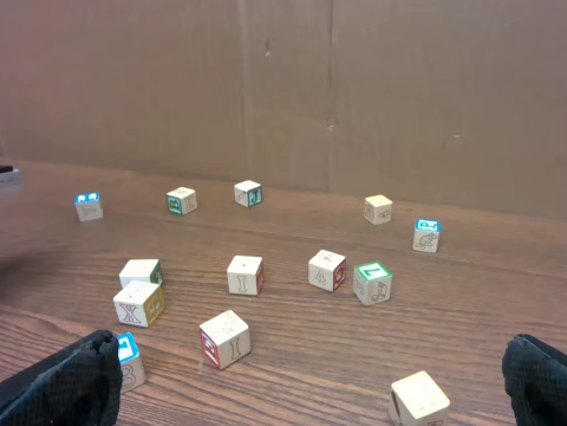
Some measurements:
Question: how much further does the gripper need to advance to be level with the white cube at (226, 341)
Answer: 16.4 cm

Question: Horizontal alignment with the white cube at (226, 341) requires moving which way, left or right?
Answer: left

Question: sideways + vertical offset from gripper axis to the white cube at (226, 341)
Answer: left by 7.8 cm, then down by 15.1 cm

